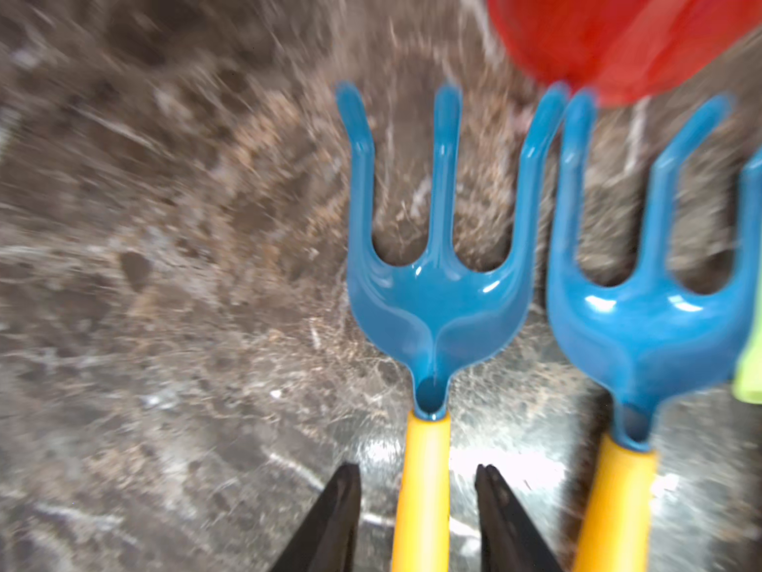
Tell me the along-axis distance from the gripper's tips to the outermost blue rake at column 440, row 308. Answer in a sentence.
Counting only the direction the gripper points, the outermost blue rake at column 440, row 308 is ahead of the jaw tips by 5 cm.
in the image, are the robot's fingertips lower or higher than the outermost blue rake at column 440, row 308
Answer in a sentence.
In the image, the robot's fingertips appear lower than the outermost blue rake at column 440, row 308.
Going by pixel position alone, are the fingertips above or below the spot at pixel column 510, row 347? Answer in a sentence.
In the camera image, the fingertips are below the spot at pixel column 510, row 347.
